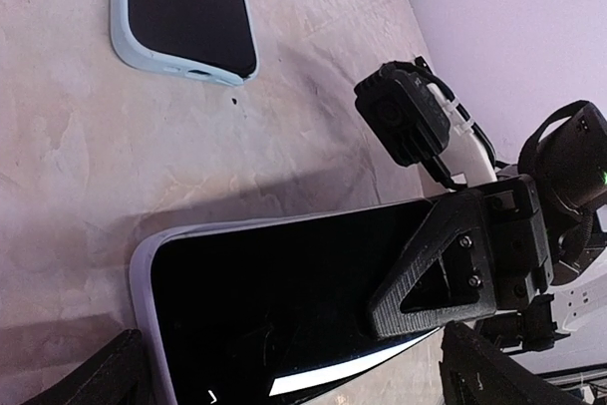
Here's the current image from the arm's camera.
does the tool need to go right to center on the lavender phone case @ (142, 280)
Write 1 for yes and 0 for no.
0
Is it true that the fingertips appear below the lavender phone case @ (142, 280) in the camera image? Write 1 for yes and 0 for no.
1.
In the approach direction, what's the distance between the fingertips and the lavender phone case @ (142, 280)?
I'd say 0.4 in.
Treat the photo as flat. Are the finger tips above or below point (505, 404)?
The finger tips appear above point (505, 404) in the photo.
